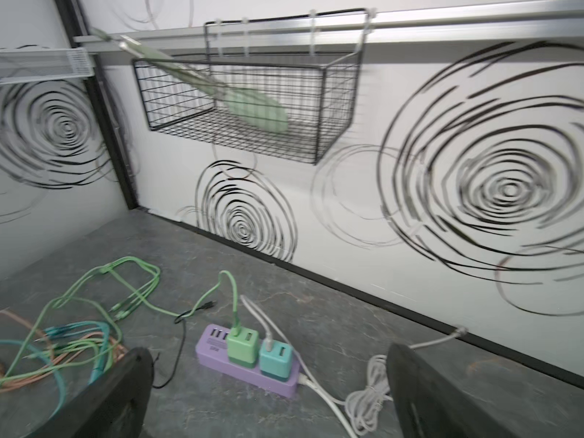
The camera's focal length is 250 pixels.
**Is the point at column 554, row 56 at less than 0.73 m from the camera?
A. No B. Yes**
B

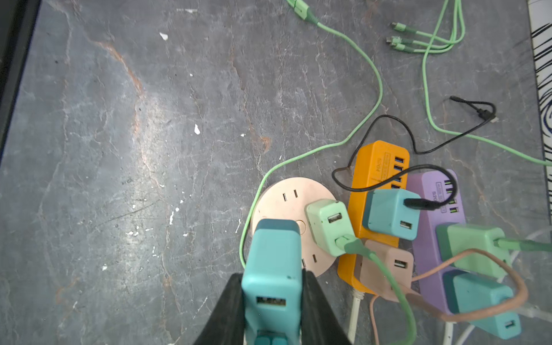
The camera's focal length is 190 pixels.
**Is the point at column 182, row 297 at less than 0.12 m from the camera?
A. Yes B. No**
B

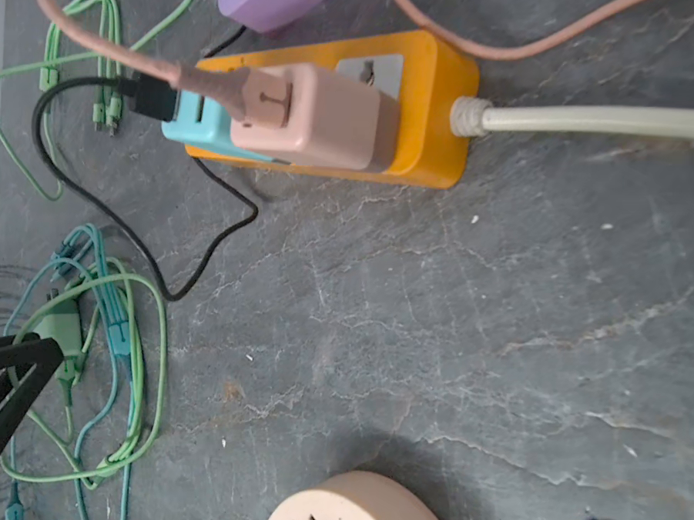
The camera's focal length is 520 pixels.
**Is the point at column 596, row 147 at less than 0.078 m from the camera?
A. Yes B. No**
B

